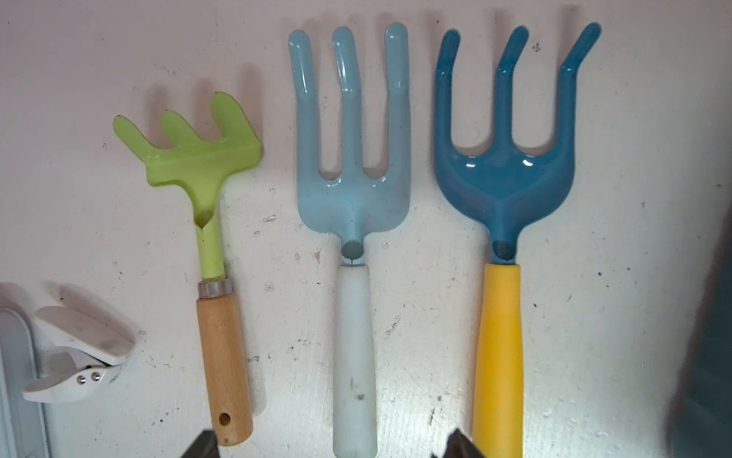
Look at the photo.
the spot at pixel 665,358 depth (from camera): 0.216 meters
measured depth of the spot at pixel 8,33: 0.218 meters
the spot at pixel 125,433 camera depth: 0.226 meters
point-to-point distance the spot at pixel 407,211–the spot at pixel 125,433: 0.225 meters
